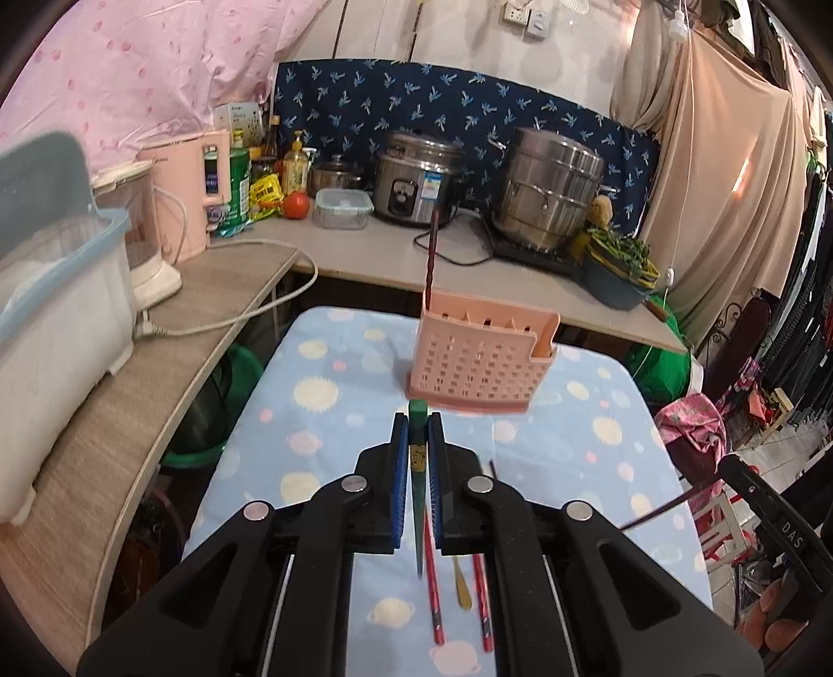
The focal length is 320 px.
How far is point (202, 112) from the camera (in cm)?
56.7
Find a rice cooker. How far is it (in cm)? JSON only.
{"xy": [420, 170], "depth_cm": 75.1}
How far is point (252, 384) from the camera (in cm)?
64.1
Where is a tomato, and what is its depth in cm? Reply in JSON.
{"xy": [296, 205], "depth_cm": 76.1}
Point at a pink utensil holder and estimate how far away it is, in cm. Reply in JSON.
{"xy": [484, 355], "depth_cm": 37.8}
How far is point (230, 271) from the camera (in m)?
0.49
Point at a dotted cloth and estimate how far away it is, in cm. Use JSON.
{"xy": [328, 396], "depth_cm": 41.6}
